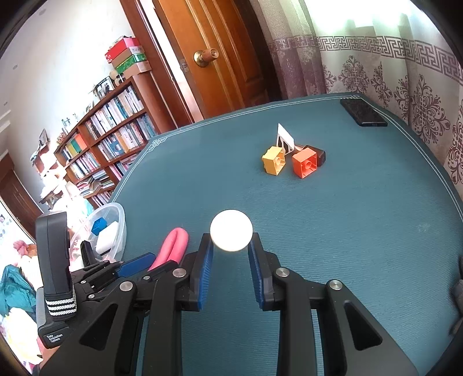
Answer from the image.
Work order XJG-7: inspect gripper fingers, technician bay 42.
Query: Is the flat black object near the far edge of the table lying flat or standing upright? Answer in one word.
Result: Flat
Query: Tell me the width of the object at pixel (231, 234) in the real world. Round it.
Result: 1 in.
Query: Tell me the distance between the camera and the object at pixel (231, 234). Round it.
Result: 4 in.
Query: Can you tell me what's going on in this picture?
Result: A black gripper is over a blue-green tabletop with a round white object at its fingertips, a few small colored blocks further back, and shelves and a curtain in the background.
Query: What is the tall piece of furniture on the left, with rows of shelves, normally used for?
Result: It is normally used for storing and displaying books.
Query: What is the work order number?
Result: The work order number is XJG-7.
